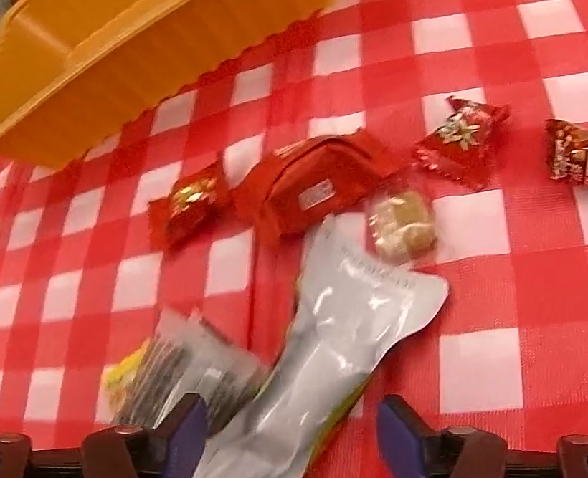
Question: What's the distance to pixel x=343, y=368 from the camera position? Tell me briefly.
Answer: Roughly 6.7 inches from the viewpoint.

Question: Along the viewing direction, how far away is pixel x=42, y=217? Answer in a sentence.
Answer: The camera is 12.6 inches from pixel x=42, y=217.

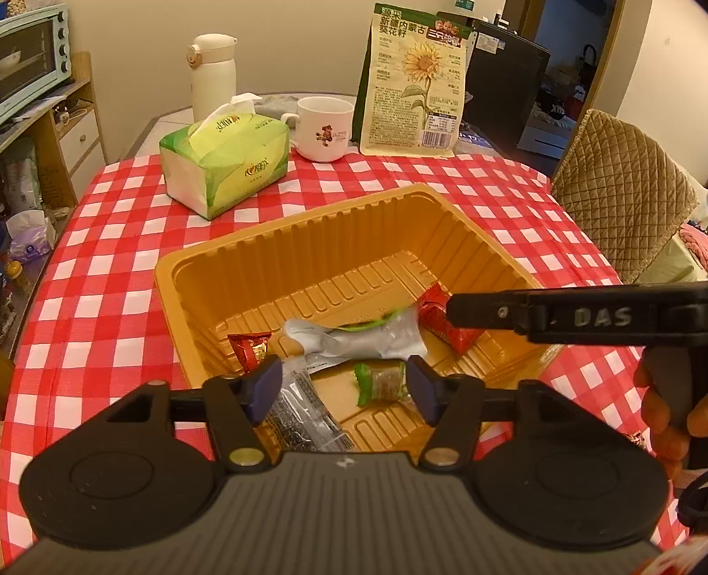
Question: What's the distance to pixel x=550, y=125 from the camera position? Tell me briefly.
Answer: Roughly 108.1 inches from the viewpoint.

Question: Along the viewing direction, how far away is pixel x=333, y=395? Answer in a sentence.
Answer: The camera is 9.4 inches from pixel x=333, y=395.

